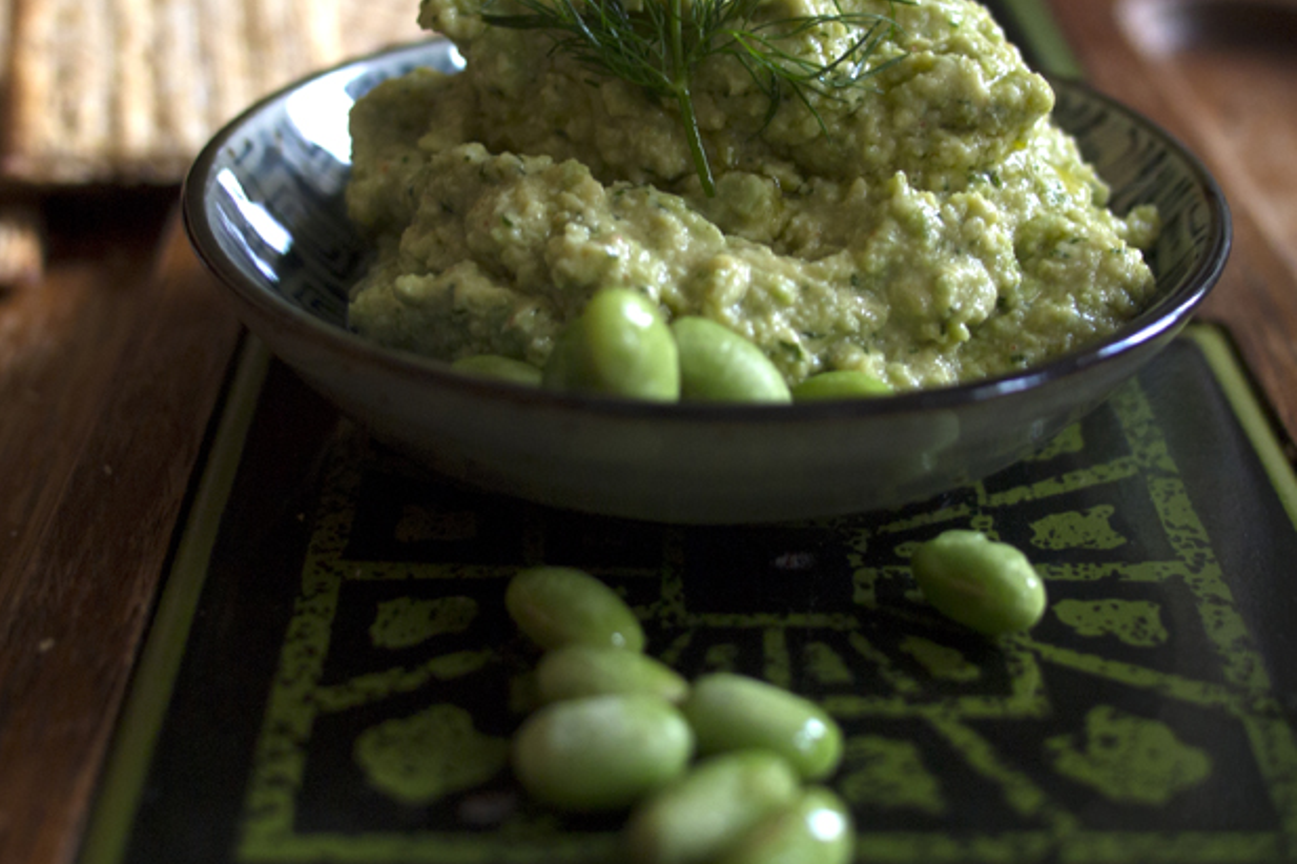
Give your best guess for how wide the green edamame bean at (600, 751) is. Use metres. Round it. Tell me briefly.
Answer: Side to side, the width of the green edamame bean at (600, 751) is about 0.01 m.
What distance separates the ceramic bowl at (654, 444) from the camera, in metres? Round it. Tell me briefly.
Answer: In this image, the depth of the ceramic bowl at (654, 444) is roughly 0.21 m.
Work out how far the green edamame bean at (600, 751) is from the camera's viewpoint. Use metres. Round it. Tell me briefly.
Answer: Along the camera's viewing axis, the green edamame bean at (600, 751) is 0.19 m out.
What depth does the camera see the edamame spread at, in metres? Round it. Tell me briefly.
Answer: Looking through the camera, the edamame spread is about 0.24 m away.
